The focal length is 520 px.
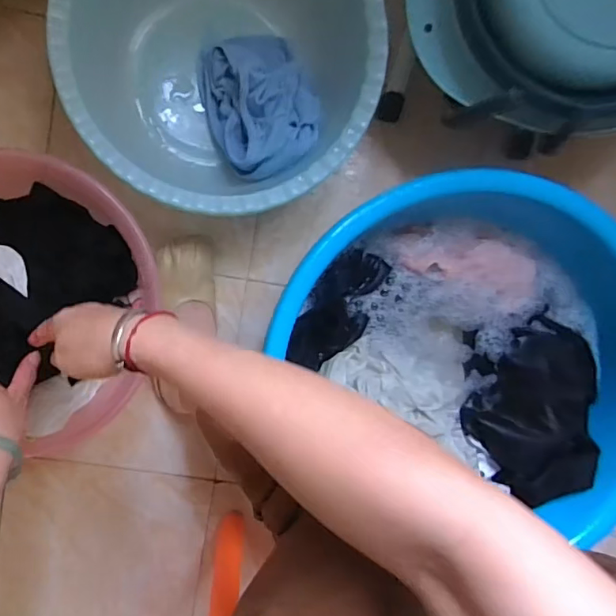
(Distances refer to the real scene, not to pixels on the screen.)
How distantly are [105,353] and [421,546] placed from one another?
0.221 metres

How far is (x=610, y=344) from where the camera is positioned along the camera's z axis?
0.729 meters

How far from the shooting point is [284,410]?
27.7cm

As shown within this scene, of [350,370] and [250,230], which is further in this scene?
[250,230]

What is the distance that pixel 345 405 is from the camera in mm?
274

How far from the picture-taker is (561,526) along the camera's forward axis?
69.3 cm

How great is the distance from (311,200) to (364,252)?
142mm

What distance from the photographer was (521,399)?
2.385 ft

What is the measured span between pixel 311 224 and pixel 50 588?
26.02 inches

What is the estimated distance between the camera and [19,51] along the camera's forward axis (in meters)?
0.642

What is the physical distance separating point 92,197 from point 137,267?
9.8cm

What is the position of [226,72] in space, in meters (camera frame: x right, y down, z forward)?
(-0.112, -0.302, 0.689)

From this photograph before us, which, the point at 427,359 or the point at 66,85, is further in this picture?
the point at 427,359

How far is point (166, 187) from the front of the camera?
1.949ft

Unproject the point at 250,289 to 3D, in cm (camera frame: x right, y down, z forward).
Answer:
(-8.8, -2.3, 74.1)

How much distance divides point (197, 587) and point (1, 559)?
0.294m

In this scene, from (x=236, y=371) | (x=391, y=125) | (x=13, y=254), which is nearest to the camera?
(x=236, y=371)

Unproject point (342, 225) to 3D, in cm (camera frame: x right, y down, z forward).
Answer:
(3.1, -8.8, 60.0)

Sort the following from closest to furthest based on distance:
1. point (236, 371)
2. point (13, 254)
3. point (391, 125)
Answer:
point (236, 371), point (13, 254), point (391, 125)

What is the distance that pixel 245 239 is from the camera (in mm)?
741

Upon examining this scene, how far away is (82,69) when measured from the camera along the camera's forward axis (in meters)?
0.640

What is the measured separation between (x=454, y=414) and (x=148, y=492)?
435mm
